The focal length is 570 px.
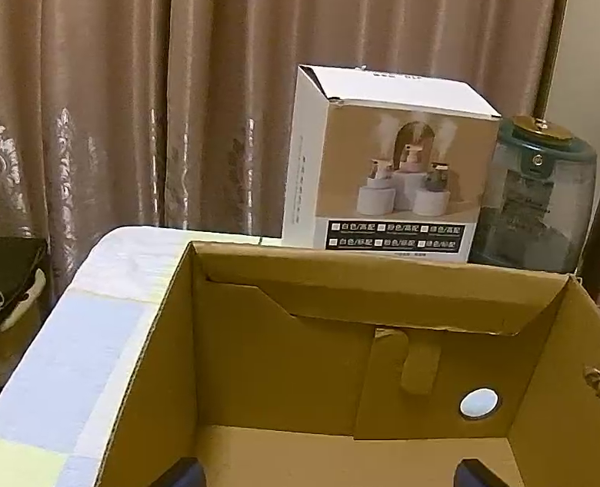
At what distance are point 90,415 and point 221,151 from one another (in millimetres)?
1077

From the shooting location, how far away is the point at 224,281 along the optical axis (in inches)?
11.76

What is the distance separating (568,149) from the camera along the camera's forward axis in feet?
1.43

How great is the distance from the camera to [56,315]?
439 millimetres

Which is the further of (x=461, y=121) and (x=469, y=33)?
(x=469, y=33)

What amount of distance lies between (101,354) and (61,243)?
1.23 meters

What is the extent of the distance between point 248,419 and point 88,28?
1209 mm

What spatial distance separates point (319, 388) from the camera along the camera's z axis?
0.33m

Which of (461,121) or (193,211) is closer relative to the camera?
(461,121)

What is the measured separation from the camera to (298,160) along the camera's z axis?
1.479ft

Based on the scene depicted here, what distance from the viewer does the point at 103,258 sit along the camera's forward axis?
20.56 inches

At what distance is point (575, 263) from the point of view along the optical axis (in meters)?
0.48

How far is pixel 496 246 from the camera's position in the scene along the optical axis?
456 mm

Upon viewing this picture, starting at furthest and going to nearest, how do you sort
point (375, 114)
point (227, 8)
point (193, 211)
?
point (193, 211) → point (227, 8) → point (375, 114)

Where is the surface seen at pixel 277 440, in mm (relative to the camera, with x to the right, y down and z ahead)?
(-15, 121, 340)

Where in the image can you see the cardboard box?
(164, 363)

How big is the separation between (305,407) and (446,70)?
111.4 centimetres

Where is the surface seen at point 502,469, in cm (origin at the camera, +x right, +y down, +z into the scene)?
(12.9, 14.1, 32.7)
